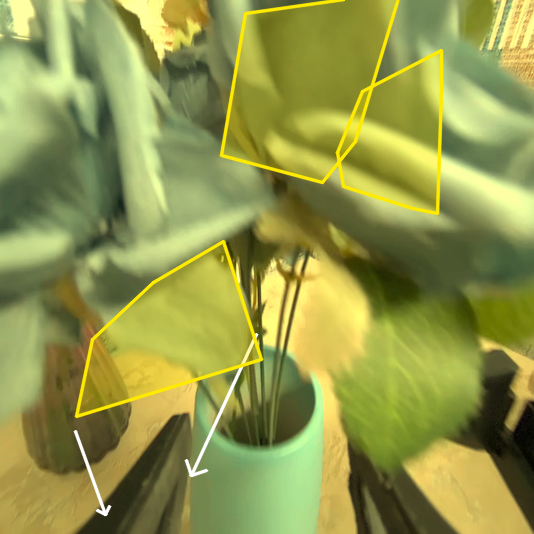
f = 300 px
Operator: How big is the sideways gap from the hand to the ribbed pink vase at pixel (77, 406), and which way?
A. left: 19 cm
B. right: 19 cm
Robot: A
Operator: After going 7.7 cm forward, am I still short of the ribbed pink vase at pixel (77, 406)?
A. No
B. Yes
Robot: B
